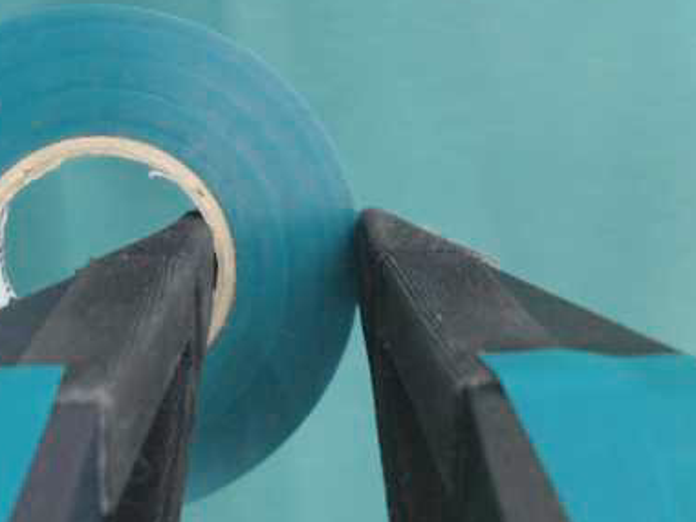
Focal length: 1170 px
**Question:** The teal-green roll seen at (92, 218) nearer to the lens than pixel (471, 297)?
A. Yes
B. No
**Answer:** B.

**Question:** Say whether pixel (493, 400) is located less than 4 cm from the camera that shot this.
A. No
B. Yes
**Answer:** A.

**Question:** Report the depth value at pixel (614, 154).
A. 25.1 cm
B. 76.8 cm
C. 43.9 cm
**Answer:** A.

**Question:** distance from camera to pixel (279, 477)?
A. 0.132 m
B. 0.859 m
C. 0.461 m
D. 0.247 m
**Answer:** D.

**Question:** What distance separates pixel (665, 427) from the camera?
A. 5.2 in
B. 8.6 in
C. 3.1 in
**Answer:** C.

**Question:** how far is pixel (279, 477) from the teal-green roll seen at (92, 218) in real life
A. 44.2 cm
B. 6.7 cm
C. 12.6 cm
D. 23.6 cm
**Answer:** B.

